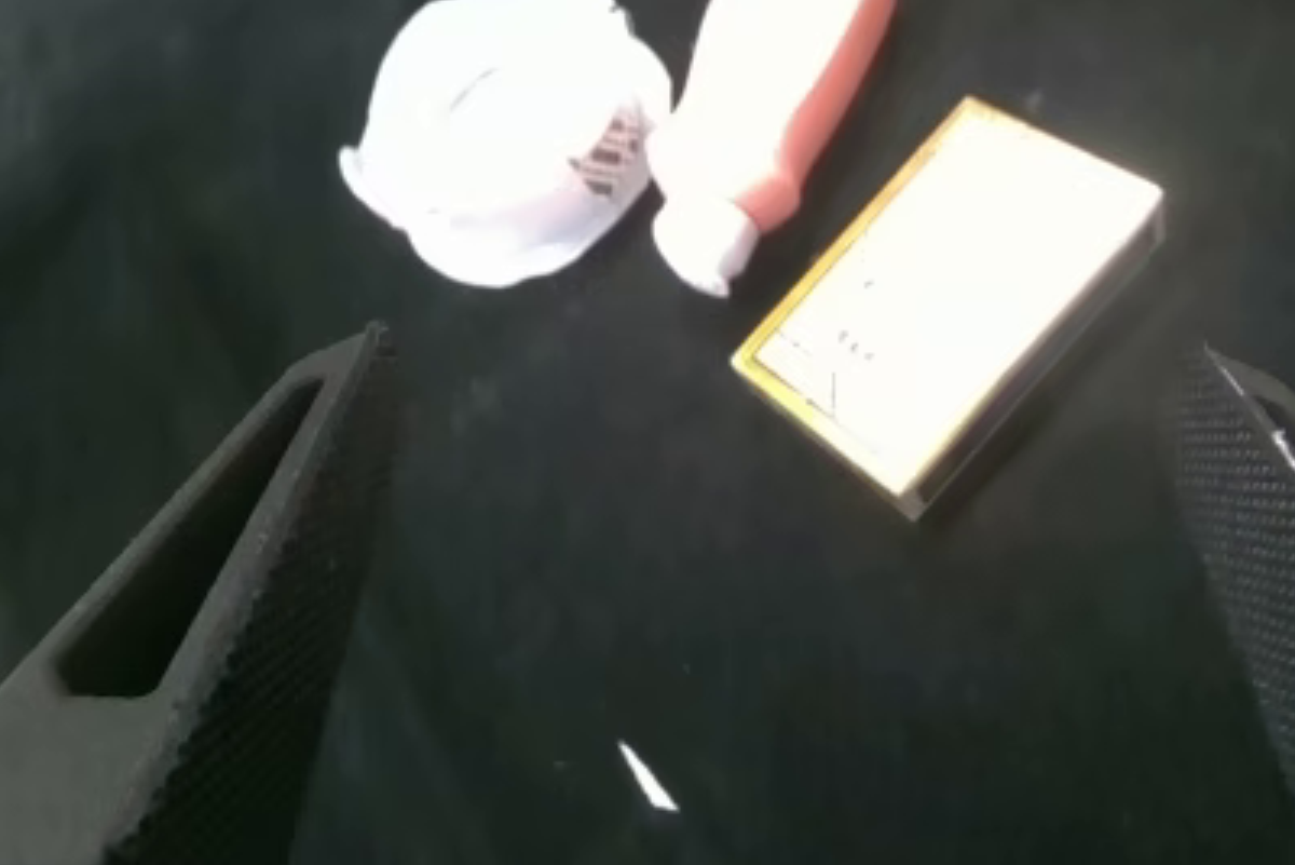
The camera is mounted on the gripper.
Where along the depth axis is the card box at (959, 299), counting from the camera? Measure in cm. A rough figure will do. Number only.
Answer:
26
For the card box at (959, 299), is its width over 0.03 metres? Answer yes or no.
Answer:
yes
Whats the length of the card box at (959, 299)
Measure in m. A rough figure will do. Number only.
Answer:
0.10
